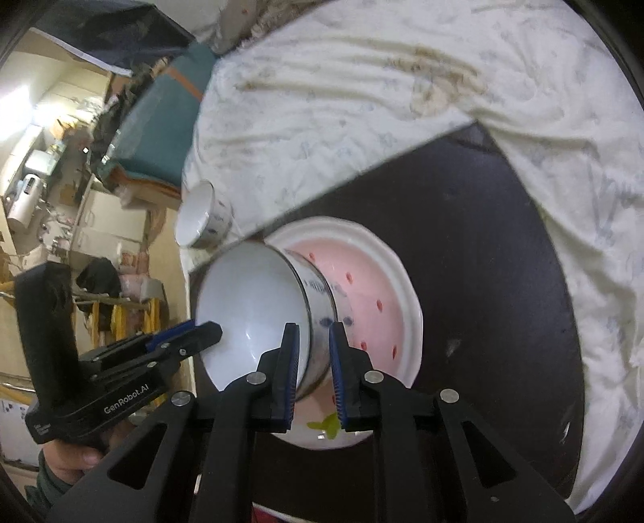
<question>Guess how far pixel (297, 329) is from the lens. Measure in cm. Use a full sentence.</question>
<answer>Pixel (297, 329) has a depth from the camera of 11.3 centimeters.</answer>
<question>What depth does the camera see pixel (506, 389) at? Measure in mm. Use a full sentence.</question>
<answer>The camera is separated from pixel (506, 389) by 128 millimeters.</answer>
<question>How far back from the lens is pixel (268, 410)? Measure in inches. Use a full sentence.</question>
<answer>Looking through the camera, pixel (268, 410) is about 2.6 inches away.</answer>
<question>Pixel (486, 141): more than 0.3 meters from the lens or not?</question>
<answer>no</answer>
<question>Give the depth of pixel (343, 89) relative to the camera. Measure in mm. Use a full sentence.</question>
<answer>Pixel (343, 89) lies at roughly 289 millimeters from the camera.</answer>
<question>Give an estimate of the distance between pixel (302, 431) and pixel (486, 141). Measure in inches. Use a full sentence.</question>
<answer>In the real scene, pixel (302, 431) and pixel (486, 141) are separated by 12.3 inches, point to point.</answer>
